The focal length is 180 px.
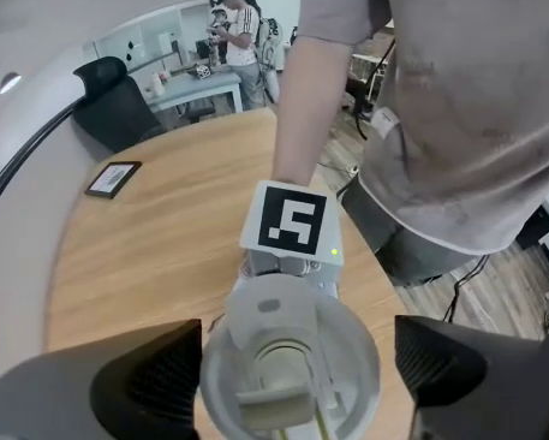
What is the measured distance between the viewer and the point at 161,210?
0.40 metres

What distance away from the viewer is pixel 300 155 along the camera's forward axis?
0.24 meters

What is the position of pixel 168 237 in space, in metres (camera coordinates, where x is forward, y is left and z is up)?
(0.351, 0.217, -0.033)

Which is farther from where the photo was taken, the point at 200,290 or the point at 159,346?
the point at 200,290

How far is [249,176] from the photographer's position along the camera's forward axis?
43.6 cm

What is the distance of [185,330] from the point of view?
6.9cm

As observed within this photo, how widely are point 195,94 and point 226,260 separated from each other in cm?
128.8

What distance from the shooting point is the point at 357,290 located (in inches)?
9.88

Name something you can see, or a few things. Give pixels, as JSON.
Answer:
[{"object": "pale grey lid", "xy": [284, 346]}]

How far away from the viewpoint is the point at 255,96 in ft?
4.84

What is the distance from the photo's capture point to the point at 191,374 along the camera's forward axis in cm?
6.4

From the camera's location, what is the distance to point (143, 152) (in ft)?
1.94

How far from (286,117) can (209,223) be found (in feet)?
0.80

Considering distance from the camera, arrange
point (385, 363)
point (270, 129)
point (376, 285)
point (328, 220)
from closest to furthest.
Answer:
1. point (328, 220)
2. point (385, 363)
3. point (376, 285)
4. point (270, 129)

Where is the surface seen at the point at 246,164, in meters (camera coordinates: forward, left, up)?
(0.467, 0.073, 0.146)

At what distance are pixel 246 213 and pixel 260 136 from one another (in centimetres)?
31.1

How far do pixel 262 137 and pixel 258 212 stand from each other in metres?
0.47

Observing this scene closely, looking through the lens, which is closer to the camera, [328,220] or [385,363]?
[328,220]
